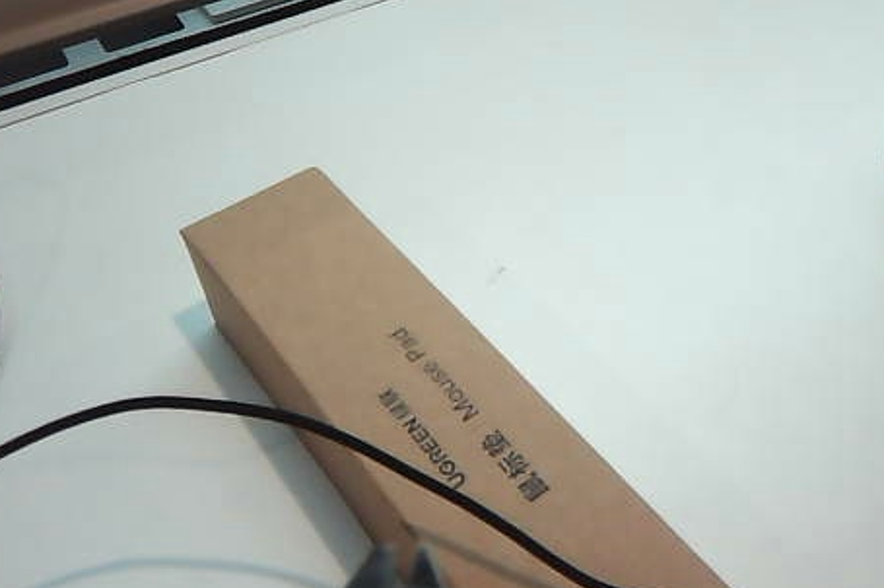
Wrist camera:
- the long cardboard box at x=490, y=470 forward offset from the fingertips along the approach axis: 15.2 centimeters
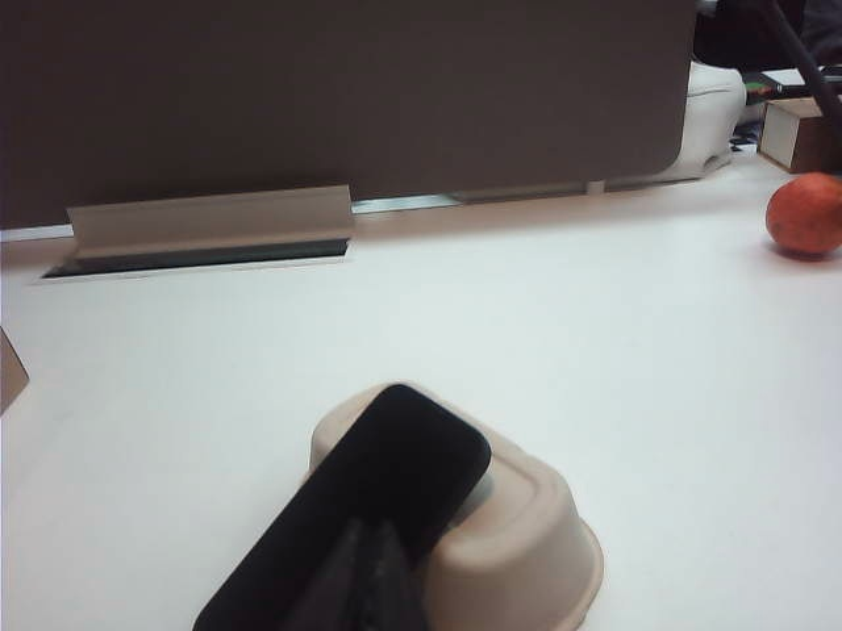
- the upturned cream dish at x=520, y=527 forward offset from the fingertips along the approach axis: 12.5 centimeters
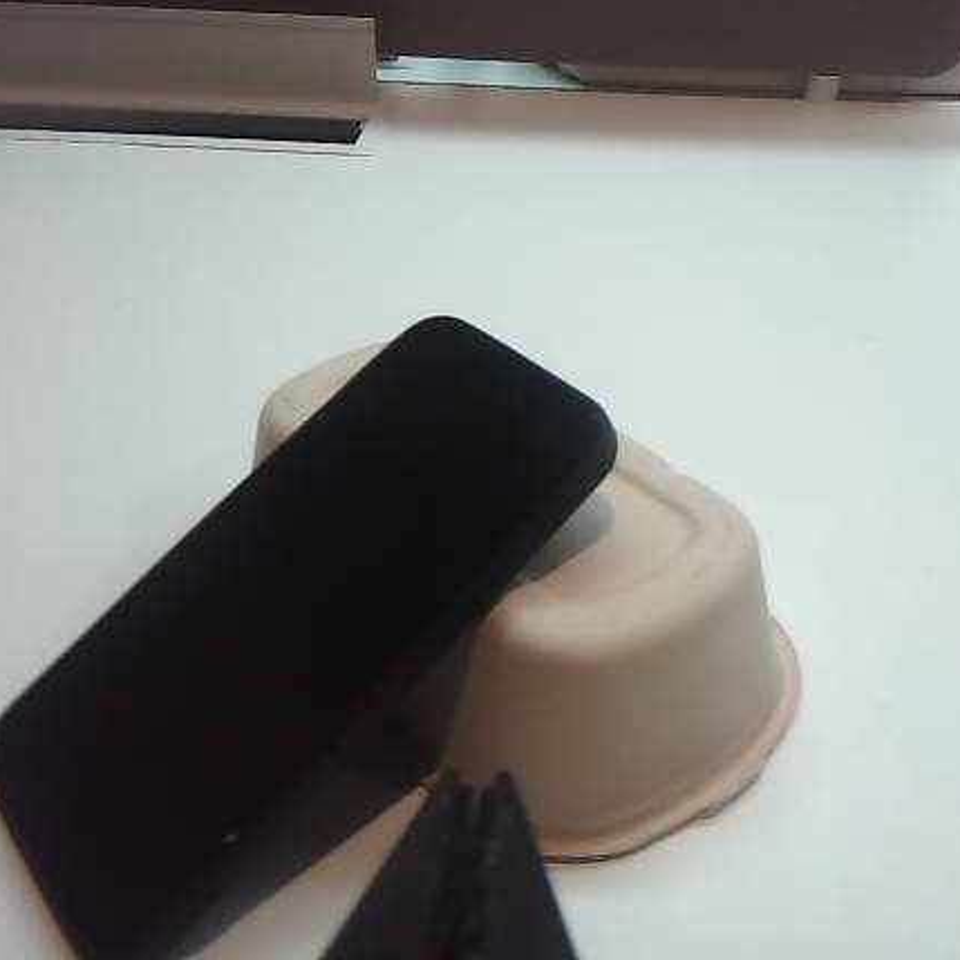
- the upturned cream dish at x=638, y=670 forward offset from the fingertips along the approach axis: 10.6 centimeters
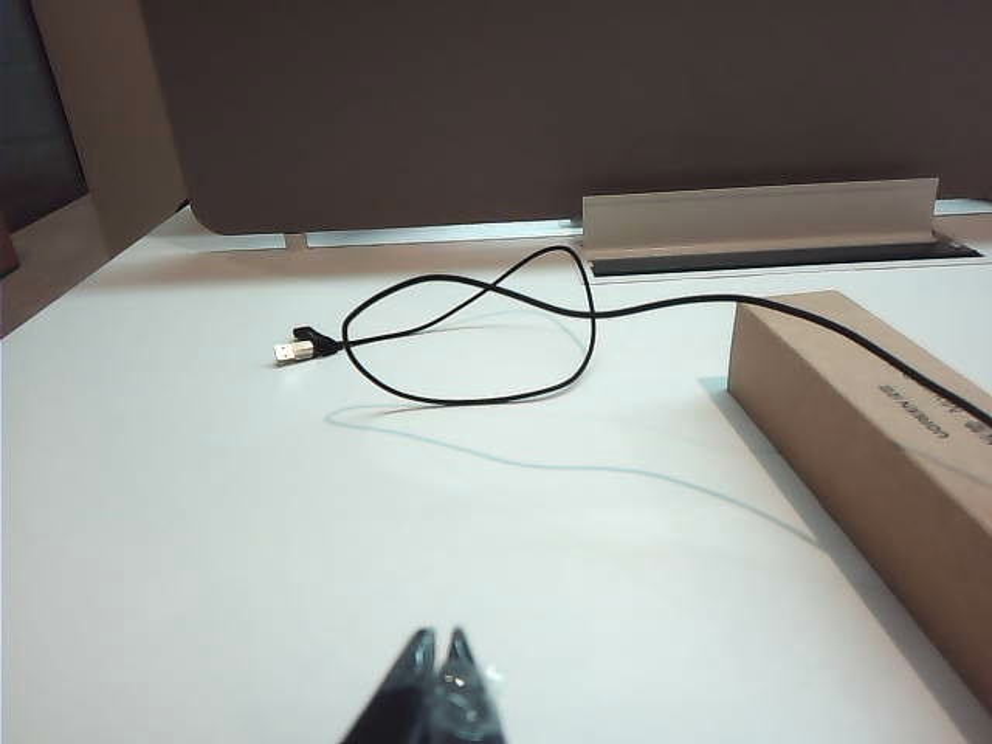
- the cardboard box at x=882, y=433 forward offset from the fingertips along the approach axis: 19.3 centimeters
